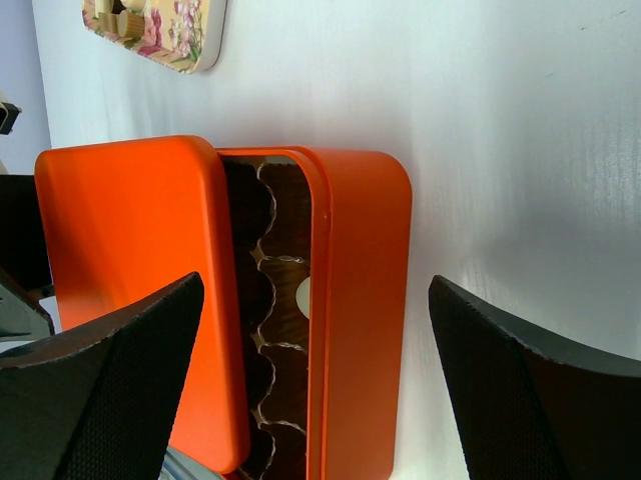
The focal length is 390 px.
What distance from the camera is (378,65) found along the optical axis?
18.1 cm

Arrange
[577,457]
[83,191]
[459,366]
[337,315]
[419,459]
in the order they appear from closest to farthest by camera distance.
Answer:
[577,457] → [459,366] → [337,315] → [419,459] → [83,191]

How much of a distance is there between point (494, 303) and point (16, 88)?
2.903 feet

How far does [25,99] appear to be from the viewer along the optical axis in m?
0.713

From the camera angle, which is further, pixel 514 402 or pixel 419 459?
pixel 419 459

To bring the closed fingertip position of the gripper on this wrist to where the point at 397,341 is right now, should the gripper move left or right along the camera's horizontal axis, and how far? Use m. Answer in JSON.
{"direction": "right", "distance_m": 0.038}

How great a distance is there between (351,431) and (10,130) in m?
0.306

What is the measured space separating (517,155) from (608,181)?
0.098 feet

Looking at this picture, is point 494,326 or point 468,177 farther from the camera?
point 468,177

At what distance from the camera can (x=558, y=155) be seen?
0.132 meters

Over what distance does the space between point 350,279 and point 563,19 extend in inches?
4.46

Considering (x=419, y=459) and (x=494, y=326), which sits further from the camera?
(x=419, y=459)

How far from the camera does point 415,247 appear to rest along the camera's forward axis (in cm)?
17.7

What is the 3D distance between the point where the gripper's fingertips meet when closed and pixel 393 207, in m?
0.048

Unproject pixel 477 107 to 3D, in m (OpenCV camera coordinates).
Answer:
(0.060, -0.051, 0.150)

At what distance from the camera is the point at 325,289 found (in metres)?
0.142

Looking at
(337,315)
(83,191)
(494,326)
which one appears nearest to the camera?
(494,326)

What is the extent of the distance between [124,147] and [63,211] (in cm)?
7.8

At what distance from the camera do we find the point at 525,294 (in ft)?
0.476

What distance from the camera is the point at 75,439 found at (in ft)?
0.245

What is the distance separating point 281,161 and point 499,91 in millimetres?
85

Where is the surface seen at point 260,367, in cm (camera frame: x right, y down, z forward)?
(-2.9, 6.2, 18.9)

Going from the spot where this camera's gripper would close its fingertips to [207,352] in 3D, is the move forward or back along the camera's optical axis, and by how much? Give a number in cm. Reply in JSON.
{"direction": "forward", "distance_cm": 2.9}

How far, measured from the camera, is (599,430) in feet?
0.198

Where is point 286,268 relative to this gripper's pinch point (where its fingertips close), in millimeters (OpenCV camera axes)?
(-13, -5, 27)

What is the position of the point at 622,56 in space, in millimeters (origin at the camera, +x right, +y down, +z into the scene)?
(91, -55, 117)

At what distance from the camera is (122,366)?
0.300 ft
